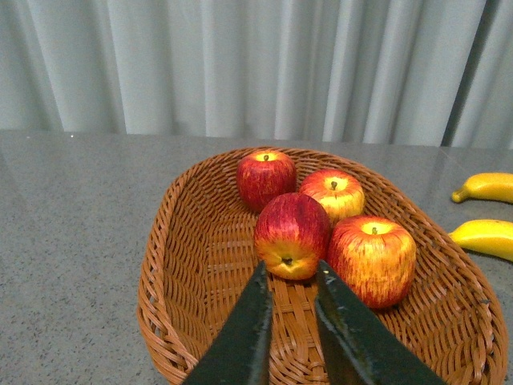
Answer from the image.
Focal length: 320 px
### How much left-right adjustment before the fingers are lined up with the apples seen at <292, 233>? A rough figure will do.
20 mm to the right

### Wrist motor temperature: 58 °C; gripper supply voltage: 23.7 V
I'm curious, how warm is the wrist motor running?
The wrist motor is at 58 °C.

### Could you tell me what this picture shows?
A brown wicker basket with four red and yellow apples sits on a speckled grey surface, with two yellow banana-like fruits to the right, a pale panelled backdrop behind and dark gripper fingers at the bottom.

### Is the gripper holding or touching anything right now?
Nothing that I can see

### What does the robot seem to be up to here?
It seems to be reaching into the basket, perhaps to pick or place fruit.

### Forward gap along the gripper's pointing direction between gripper tips and the apples seen at <292, 233>? A rough figure will do.
roughly 130 mm

